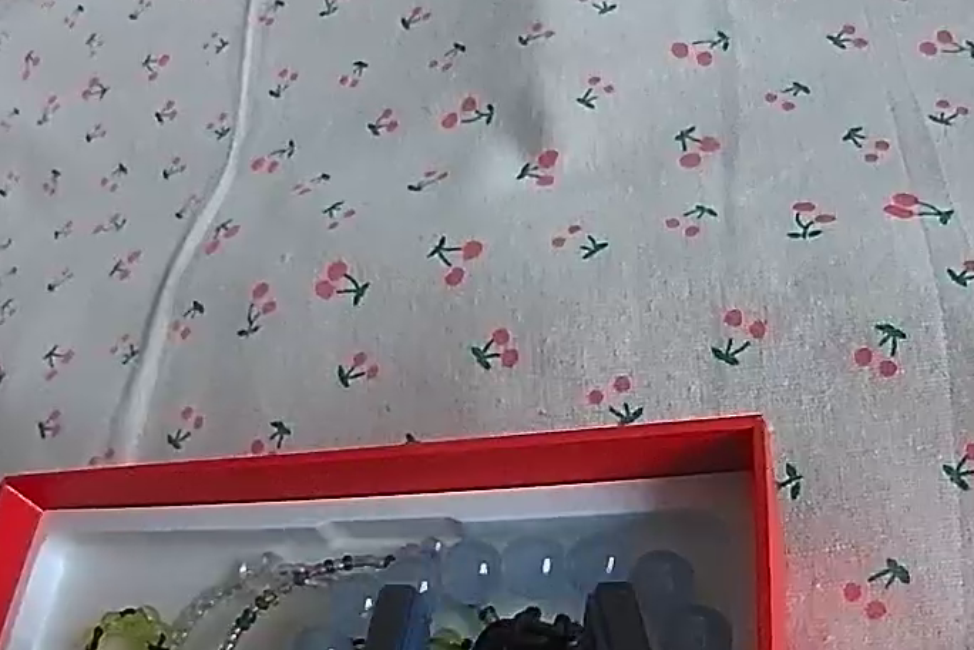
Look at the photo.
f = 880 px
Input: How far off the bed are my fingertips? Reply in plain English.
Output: The drop is 5.0 cm.
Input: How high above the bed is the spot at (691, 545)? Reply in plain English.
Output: Its height is 3.7 cm.
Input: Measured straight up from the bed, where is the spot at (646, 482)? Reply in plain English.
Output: It's 3.7 cm up.
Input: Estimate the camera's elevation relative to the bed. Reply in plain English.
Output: It's 17.3 cm up.
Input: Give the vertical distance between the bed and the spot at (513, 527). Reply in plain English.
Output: It's 3.5 cm up.
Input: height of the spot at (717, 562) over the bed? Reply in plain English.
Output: Its height is 3.7 cm.
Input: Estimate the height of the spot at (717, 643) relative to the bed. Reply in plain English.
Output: Its height is 3.9 cm.
